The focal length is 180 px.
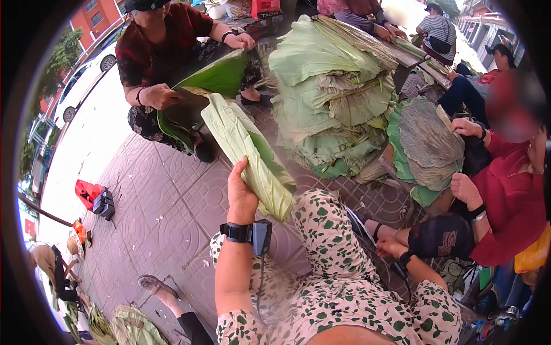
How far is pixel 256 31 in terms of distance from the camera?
1077mm

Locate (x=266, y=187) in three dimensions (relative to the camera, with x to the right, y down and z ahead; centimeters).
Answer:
(-4.1, 1.3, 32.9)

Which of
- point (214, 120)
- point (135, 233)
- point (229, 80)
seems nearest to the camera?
point (214, 120)

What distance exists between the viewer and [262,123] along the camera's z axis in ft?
3.269

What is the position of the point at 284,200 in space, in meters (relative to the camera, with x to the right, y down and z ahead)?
(-0.007, 0.036, 0.321)

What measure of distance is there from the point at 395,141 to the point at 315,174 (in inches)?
16.70

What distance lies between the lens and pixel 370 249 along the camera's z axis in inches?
28.00

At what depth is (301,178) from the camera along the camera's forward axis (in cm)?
83.9

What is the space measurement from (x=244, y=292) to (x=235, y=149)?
31.2 centimetres

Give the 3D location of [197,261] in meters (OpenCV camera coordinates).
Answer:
(-0.448, 0.394, 0.722)

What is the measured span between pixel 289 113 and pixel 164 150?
912 millimetres

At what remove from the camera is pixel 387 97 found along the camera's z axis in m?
0.510

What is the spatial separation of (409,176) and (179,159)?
116.4 cm

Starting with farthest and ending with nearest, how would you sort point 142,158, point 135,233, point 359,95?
1. point 142,158
2. point 135,233
3. point 359,95

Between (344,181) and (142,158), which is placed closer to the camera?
(344,181)

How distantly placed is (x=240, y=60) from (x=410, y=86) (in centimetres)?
153.7

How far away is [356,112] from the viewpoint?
52.0 centimetres

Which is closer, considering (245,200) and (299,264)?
(245,200)

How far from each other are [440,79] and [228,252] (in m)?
1.684

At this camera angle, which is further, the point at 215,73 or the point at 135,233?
the point at 135,233

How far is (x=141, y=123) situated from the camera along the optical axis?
50.0cm

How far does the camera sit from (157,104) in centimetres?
43.1

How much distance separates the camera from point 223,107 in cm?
35.3
